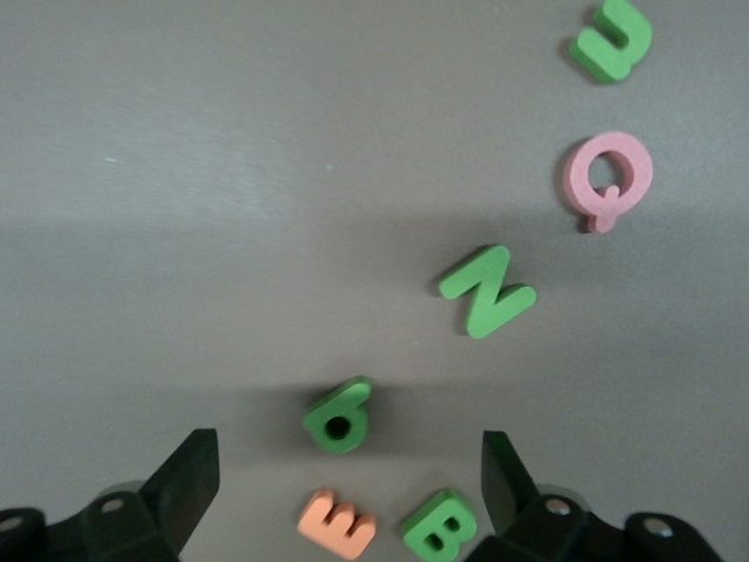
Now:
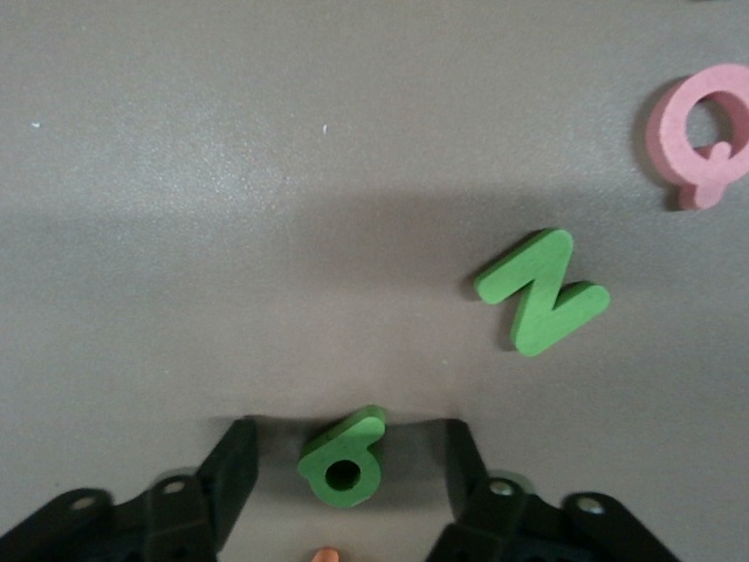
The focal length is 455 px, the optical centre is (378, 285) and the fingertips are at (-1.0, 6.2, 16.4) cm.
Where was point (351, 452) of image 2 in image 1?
[345, 410]
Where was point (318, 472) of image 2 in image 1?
[319, 426]
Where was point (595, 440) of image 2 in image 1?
[528, 404]
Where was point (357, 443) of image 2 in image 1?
[349, 403]
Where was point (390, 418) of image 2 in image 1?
[374, 385]
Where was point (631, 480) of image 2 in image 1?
[555, 435]
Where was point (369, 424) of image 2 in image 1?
[358, 389]
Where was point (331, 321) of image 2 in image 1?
[330, 311]
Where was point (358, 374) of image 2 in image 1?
[350, 351]
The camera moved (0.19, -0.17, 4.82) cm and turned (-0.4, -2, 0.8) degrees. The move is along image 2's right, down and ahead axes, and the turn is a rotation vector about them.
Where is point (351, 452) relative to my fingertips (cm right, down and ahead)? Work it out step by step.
Same point in image 1: (345, 410)
Lens distortion: small
With the camera's turn undone = (345, 410) rotated by (0.4, 2, -0.8) degrees = (363, 407)
Parallax in y = 407 - 452 = -45 px
Pixels from centre = 407 - 285 = 122 px
Depth = (focal length · move down - pixels from centre · move ahead) / parallax = (455 · (-0.17) - 122 · 4.82) / (-45) = (-77.35 - 588.04) / (-45) = -665.39 / (-45) = 14.8 cm
Right of the camera = (x - centre x) · depth / focal length = (351 - 378) · 14.8 / 455 = -0.9 cm
Down from the camera = (y - centre y) · depth / focal length = (452 - 285) · 14.8 / 455 = 5.4 cm
From the fingertips = (right, down, depth) - fingertips = (-0.9, 5.4, 14.8) - (-1.0, 6.2, 16.4) = (0.1, -0.8, -1.6) cm
Would closing now pinch that exact spot? yes
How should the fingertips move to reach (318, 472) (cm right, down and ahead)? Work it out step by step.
Same point in image 1: (319, 426)
Lens distortion: small
With the camera's turn undone = (319, 426) rotated by (0.4, 2, -0.8) degrees = (337, 423)
Parallax in y = 423 - 472 = -49 px
Pixels from centre = 423 - 285 = 138 px
Depth = (focal length · move down - pixels from centre · move ahead) / parallax = (455 · (-0.17) - 138 · 4.82) / (-49) = (-77.35 - 665.16) / (-49) = -742.51 / (-49) = 15.2 cm
Right of the camera = (x - centre x) · depth / focal length = (318 - 378) · 15.2 / 455 = -2.0 cm
Down from the camera = (y - centre y) · depth / focal length = (472 - 285) · 15.2 / 455 = 6.2 cm
From the fingertips = (right, down, depth) - fingertips = (-2.0, 6.2, 15.2) - (-1.0, 6.2, 16.4) = (-1.0, 0.0, -1.2) cm
Would closing now pinch that exact spot? yes
